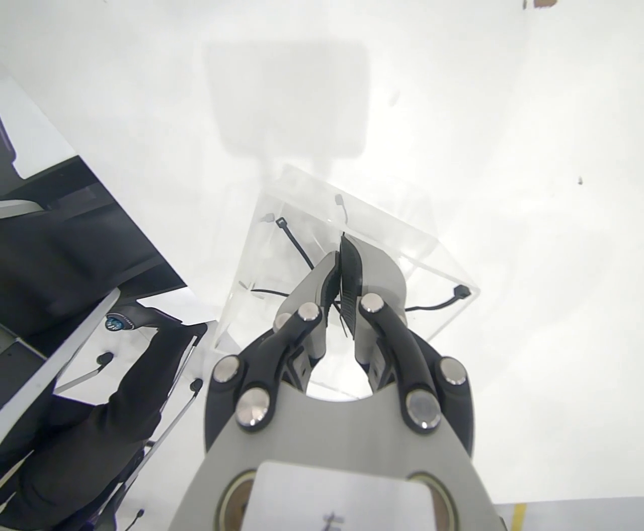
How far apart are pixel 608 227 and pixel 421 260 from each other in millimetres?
96

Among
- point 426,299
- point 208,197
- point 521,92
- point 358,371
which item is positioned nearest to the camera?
point 521,92

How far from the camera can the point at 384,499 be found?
44mm

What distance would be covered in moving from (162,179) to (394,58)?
0.122 m

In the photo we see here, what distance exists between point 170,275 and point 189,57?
0.554 meters

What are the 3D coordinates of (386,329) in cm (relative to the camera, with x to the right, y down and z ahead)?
(1.5, 2.8, 7.7)

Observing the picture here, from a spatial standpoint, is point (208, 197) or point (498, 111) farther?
point (208, 197)

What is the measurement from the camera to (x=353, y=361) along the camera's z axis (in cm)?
17.7

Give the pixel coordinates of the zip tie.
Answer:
(297, 245)

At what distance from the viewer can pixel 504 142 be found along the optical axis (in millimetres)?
101

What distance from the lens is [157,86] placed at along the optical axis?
0.313 ft

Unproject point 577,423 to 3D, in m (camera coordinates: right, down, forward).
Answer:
(0.218, 0.162, 0.206)

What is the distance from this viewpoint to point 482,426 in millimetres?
215

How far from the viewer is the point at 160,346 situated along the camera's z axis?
2.524ft

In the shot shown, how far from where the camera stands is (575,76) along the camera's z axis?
8.9 cm

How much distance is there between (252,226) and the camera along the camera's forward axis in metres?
0.125

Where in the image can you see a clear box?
(402, 241)

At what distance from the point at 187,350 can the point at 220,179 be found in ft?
3.418

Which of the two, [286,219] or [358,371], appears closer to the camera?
[286,219]
